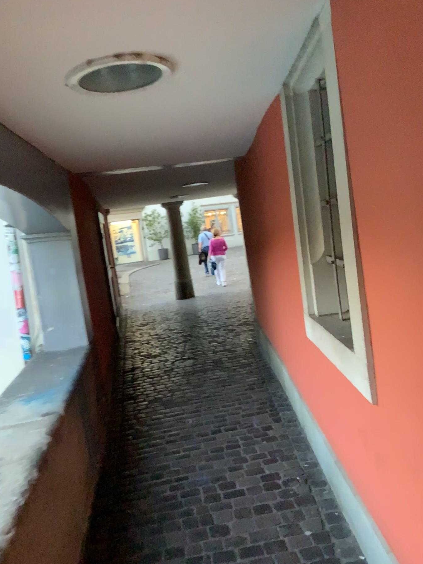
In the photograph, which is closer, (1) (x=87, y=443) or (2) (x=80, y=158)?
(1) (x=87, y=443)

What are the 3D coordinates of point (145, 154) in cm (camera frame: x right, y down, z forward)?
(-47, -91, 353)

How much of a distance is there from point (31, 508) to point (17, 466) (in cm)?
18

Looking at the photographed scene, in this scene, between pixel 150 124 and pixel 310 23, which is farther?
pixel 150 124

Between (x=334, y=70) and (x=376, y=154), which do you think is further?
(x=334, y=70)

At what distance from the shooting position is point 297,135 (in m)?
2.41

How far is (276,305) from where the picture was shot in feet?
12.0

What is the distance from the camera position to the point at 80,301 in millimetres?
3660

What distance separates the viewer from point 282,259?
10.3ft

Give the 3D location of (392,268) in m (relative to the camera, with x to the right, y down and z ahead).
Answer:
(0.46, -0.03, 1.26)

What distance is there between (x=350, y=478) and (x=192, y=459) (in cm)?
119

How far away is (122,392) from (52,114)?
2.89 m

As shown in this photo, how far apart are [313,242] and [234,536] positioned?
4.58ft

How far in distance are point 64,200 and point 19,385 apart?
3.96ft

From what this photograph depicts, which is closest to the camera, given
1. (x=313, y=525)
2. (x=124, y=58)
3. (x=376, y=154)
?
(x=376, y=154)

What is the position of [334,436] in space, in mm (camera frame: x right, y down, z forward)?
(575, 721, 2340)

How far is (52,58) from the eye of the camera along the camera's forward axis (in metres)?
1.49

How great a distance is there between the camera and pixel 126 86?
1875 mm

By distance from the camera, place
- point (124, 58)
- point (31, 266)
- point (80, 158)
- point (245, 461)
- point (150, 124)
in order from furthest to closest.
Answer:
point (31, 266)
point (80, 158)
point (245, 461)
point (150, 124)
point (124, 58)

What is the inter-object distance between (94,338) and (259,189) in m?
1.78

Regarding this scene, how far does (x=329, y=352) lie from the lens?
221cm

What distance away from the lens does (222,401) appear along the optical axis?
3.95 metres

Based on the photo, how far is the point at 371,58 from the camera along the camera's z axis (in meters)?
1.16
